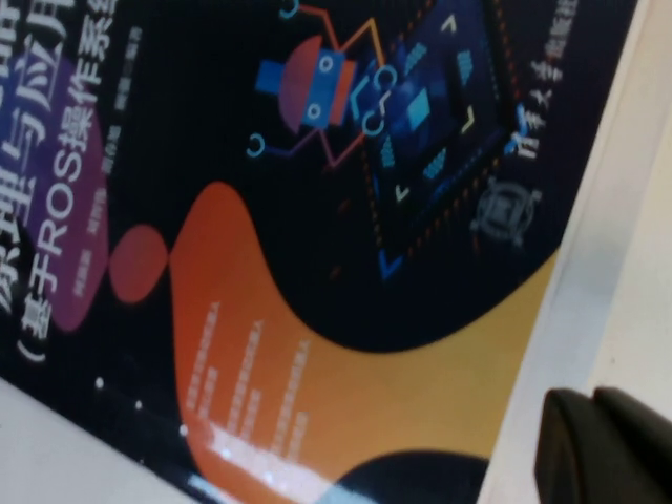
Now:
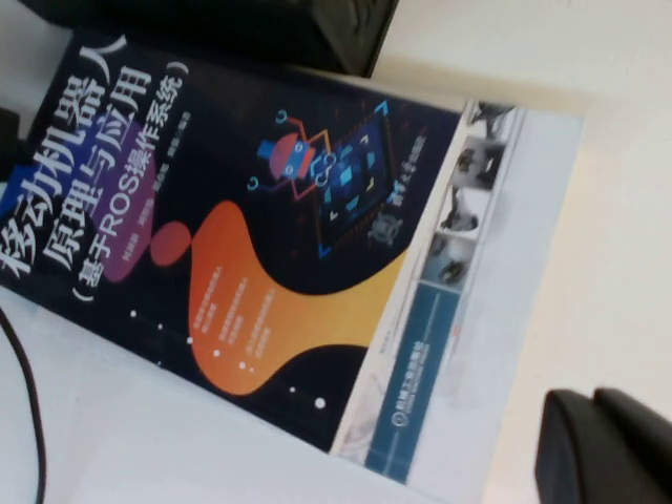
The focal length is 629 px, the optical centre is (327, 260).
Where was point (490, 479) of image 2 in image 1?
out of view
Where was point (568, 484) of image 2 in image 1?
on the gripper
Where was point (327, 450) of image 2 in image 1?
out of view
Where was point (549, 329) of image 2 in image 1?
[634, 355]
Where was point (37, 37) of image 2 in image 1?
out of view
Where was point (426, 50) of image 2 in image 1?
out of view
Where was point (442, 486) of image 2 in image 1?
out of view
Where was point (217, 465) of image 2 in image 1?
out of view
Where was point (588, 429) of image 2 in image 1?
on the gripper
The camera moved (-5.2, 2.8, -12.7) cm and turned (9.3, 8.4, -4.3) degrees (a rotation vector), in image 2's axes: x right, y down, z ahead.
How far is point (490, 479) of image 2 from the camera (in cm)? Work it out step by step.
Same point in image 1: out of view, so can't triangulate
Depth ~ 30.2 cm
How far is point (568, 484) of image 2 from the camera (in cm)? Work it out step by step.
Same point in image 1: it moves with the camera, so can't triangulate
Depth ~ 9.8 cm
